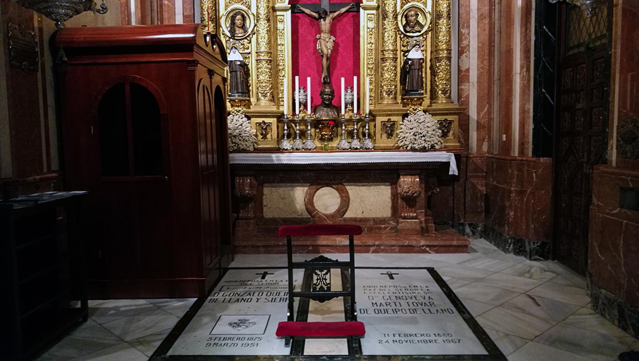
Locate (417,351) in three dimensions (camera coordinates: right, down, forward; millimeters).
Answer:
(747, 1304, 3557)

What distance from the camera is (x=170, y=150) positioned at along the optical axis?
4668mm

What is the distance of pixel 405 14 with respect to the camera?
7.70 m

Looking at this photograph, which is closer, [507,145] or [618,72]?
[618,72]

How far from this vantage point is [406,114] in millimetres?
7652

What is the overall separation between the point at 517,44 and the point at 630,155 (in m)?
3.16

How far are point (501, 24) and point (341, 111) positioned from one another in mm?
2788

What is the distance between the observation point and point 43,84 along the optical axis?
178 inches

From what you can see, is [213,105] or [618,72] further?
[213,105]

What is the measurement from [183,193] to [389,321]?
92.9 inches

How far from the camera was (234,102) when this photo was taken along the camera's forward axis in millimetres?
7438

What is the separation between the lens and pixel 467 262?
6.16 metres

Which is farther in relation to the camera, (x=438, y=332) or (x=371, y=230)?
(x=371, y=230)

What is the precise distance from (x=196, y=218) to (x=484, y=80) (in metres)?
5.40

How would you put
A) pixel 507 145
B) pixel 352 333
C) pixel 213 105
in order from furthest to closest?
pixel 507 145 > pixel 213 105 > pixel 352 333

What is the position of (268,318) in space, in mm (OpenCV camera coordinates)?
(-462, 1258, 4250)

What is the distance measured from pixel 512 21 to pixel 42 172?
625 centimetres

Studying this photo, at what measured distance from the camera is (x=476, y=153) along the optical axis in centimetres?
789

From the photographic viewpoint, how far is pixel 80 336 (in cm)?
392

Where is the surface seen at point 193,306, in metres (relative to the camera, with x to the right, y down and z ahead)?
(-1.23, 1.23, 4.54)

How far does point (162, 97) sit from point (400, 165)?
11.6ft

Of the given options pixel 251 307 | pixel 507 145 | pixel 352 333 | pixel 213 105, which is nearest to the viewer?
pixel 352 333

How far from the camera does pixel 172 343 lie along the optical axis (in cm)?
375
